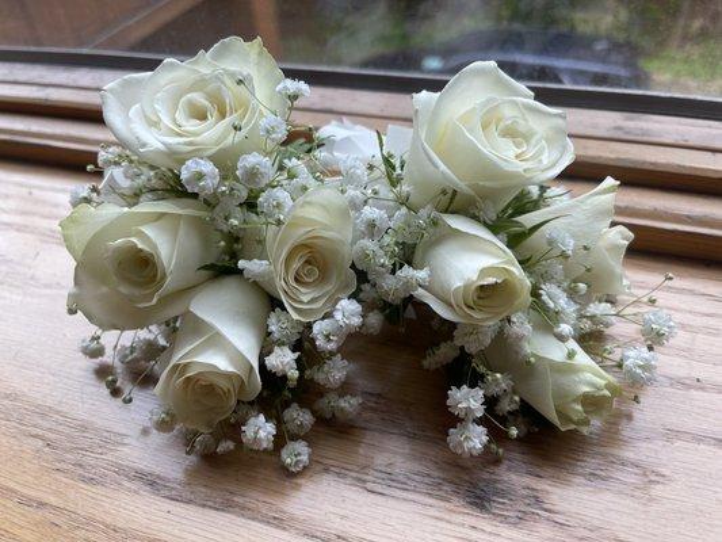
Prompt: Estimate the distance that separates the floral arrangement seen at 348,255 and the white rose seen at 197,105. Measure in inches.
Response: 2.7 in

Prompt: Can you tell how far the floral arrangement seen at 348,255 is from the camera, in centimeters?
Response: 35.1 cm

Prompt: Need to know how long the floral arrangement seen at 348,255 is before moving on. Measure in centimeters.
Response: 18.7 cm

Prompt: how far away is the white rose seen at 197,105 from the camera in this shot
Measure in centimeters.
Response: 35.7 cm

